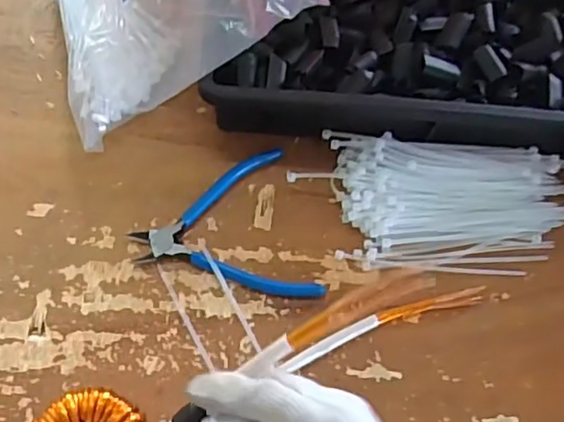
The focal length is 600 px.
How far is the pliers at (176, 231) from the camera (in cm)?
46.4
